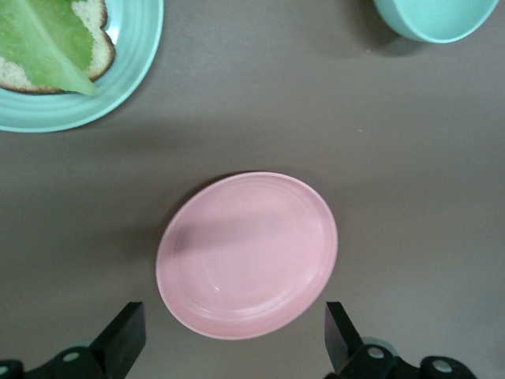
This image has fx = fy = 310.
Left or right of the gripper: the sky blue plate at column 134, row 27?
left
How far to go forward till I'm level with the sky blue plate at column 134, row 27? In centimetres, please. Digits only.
9.3
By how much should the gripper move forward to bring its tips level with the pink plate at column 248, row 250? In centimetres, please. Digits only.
17.6
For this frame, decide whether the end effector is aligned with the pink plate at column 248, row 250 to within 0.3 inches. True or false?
false
